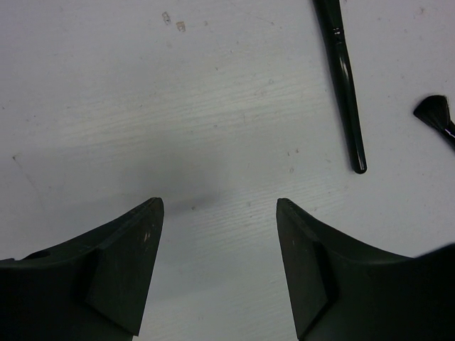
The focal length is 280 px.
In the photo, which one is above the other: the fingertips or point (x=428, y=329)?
the fingertips
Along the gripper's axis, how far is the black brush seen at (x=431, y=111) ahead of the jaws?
around 4.4 inches
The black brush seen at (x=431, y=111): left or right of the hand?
right
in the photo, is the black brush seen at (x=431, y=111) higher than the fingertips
yes
